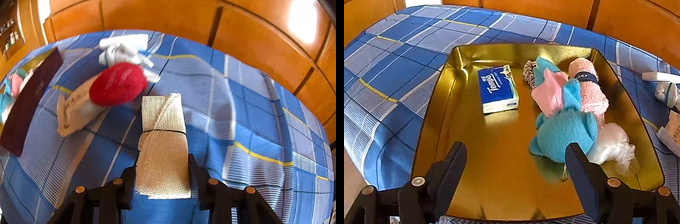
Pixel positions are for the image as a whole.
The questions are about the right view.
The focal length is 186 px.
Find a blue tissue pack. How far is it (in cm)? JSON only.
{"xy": [498, 88], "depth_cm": 26.3}
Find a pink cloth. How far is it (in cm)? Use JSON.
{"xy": [551, 91], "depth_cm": 22.6}
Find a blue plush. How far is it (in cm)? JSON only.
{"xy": [561, 132], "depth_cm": 19.0}
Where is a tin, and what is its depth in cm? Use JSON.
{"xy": [504, 173], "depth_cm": 20.8}
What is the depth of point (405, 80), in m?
0.31
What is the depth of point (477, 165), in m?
0.21
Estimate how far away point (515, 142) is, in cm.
23.9
